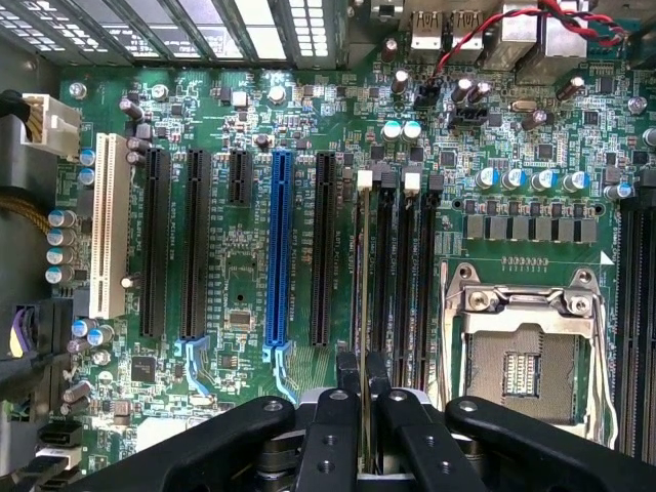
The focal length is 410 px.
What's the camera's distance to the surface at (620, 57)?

189 mm

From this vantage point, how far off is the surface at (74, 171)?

198 mm

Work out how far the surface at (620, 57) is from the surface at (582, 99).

26 mm

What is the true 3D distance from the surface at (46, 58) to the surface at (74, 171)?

55 mm

